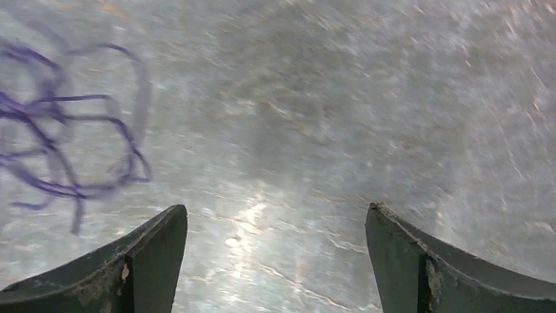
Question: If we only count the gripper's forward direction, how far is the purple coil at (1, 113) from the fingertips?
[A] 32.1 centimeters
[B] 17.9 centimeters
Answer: B

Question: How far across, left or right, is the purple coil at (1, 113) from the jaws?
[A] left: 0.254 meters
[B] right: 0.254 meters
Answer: A

